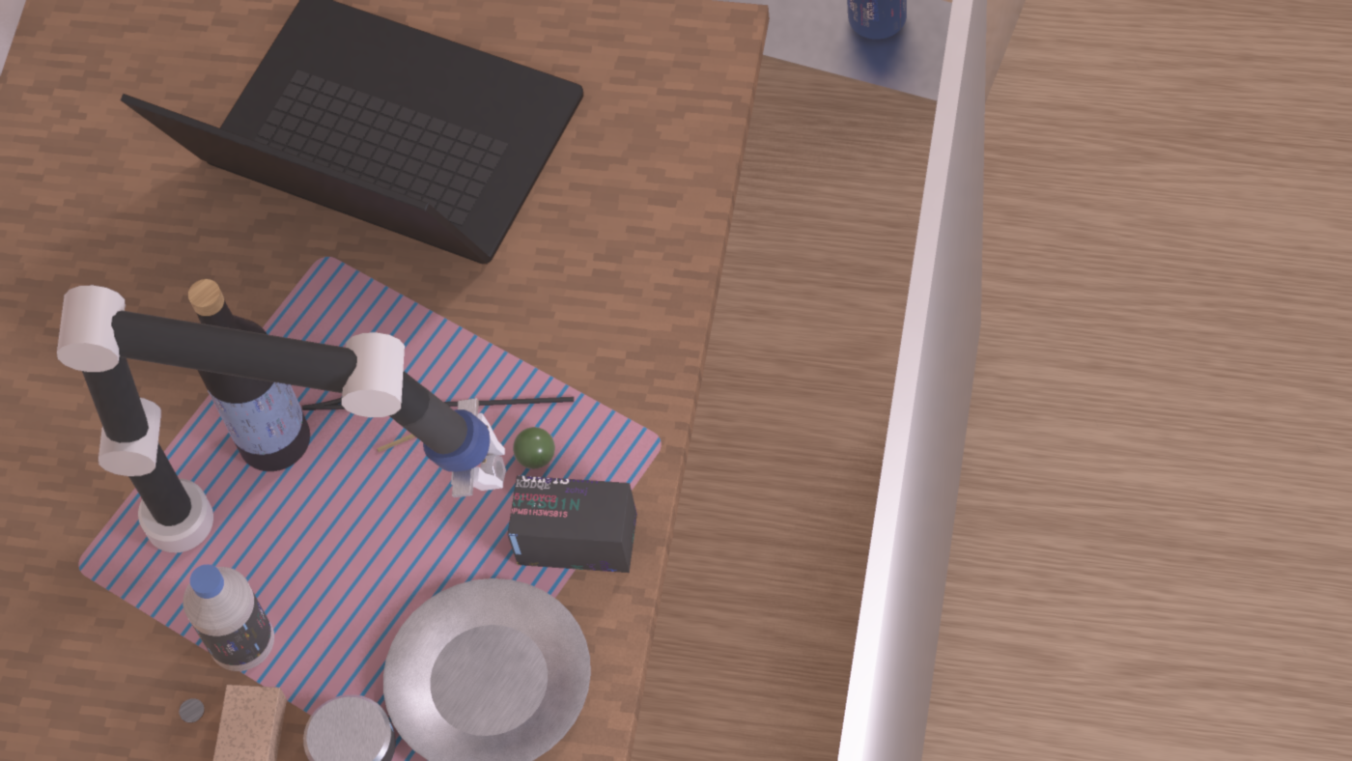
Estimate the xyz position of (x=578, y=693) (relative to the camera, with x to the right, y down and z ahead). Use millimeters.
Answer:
(-94, 302, 2641)

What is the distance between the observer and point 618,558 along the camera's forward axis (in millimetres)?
2686

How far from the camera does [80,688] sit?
2.71 m

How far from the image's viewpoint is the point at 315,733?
2.63 metres

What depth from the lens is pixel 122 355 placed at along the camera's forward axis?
2.43 metres

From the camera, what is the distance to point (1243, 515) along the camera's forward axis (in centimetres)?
343.5

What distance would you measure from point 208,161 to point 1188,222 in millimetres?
1364

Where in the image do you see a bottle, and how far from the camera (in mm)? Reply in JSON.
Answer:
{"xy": [251, 404], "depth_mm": 2678}

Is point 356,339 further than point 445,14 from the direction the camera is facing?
No

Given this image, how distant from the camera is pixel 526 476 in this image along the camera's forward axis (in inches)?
106.03

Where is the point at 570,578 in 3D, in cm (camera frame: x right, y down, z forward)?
(-10.5, 19.7, 271.8)

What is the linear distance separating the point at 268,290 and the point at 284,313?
3.5 centimetres

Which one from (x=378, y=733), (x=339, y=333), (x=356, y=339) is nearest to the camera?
(x=356, y=339)

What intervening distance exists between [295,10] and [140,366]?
46.2 cm

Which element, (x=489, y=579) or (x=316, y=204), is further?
(x=316, y=204)

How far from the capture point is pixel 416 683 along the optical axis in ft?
8.76

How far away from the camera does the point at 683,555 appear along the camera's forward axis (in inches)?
136.93

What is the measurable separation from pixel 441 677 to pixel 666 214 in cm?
56.6
